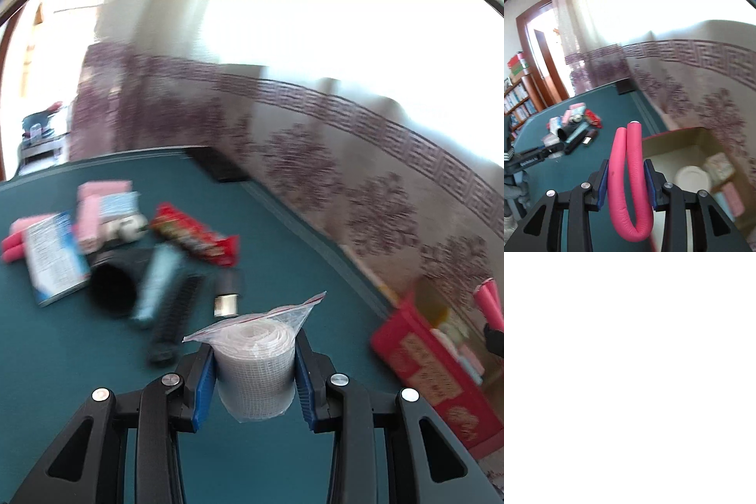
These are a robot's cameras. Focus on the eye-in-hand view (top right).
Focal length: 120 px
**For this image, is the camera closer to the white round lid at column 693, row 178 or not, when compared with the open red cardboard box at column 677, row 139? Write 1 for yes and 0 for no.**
1

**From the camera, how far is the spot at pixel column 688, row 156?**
Roughly 23.5cm from the viewpoint.

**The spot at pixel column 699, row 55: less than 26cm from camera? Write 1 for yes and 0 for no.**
1

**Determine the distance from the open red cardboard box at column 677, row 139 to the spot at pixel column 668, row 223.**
That's roughly 20.8cm.

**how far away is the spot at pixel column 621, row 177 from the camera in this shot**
The spot at pixel column 621, row 177 sits about 9.6cm away.

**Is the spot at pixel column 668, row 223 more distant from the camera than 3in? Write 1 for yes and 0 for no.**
0

